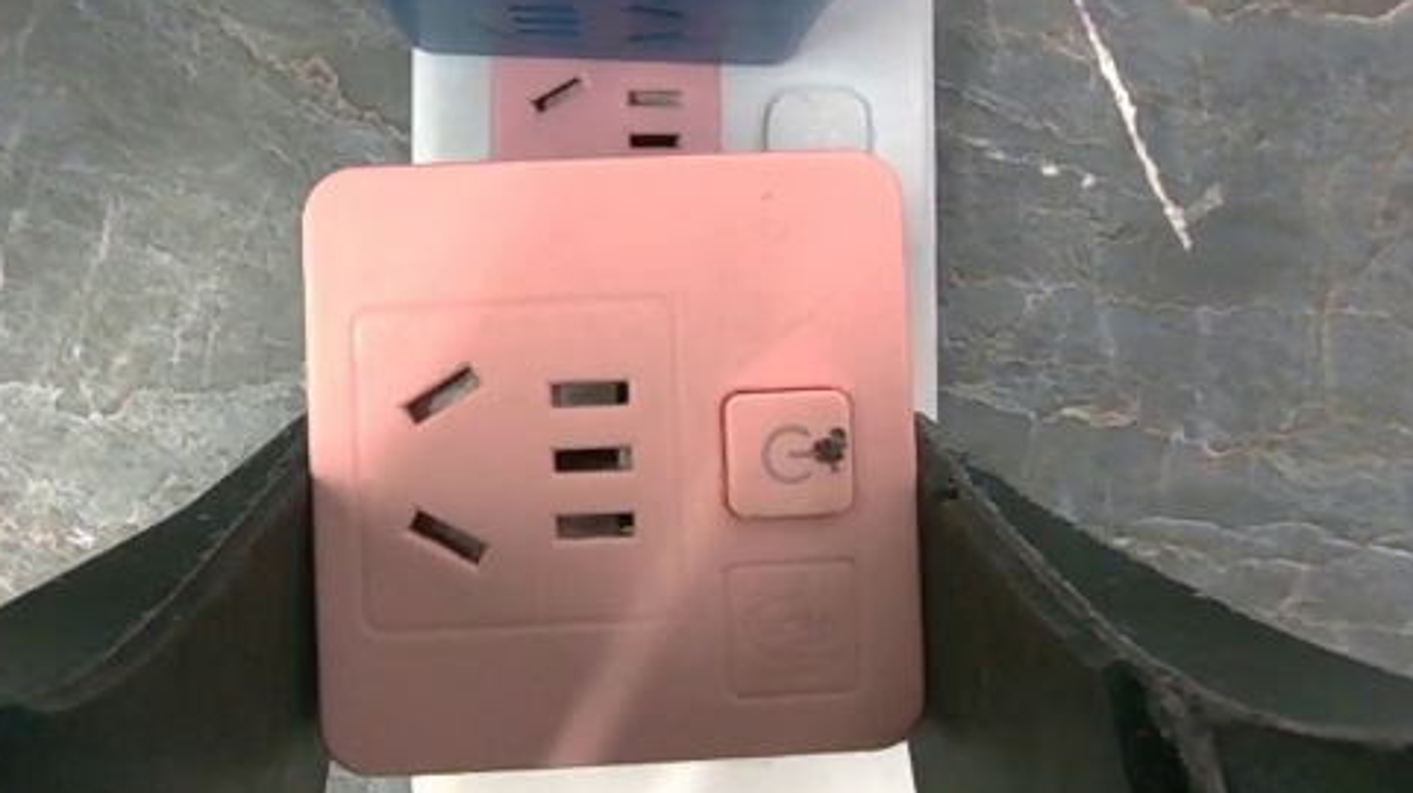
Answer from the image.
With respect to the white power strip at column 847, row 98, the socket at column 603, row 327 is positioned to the left in the frame.
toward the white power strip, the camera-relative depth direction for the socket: farther
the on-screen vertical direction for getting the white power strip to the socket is down
